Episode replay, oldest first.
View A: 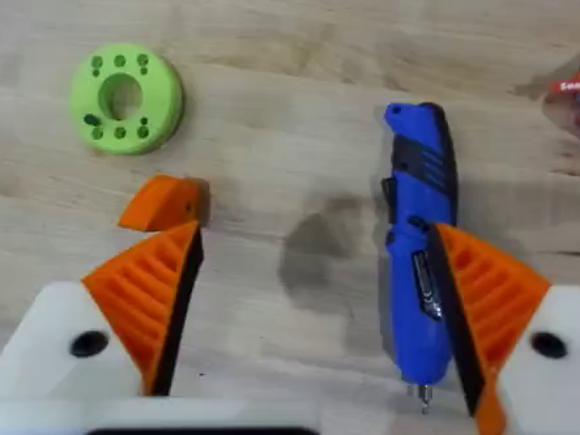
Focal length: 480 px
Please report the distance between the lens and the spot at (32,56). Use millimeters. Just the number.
418
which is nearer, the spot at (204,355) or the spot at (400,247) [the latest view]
spot at (400,247)
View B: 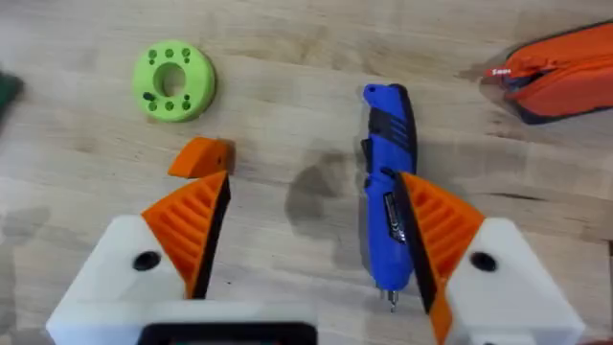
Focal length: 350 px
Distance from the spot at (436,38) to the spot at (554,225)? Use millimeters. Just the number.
229
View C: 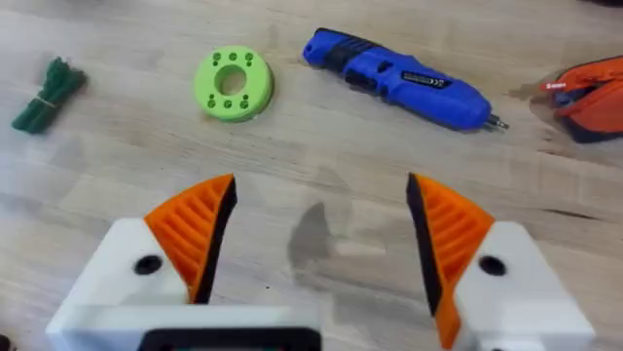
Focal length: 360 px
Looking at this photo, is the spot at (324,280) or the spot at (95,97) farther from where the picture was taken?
spot at (95,97)
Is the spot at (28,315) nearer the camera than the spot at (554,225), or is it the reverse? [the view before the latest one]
spot at (554,225)
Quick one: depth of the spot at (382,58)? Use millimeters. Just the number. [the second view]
376
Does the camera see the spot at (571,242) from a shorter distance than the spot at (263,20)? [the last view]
yes
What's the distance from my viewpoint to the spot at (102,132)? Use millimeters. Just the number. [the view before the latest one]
407
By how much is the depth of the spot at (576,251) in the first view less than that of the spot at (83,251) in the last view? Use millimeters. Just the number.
56
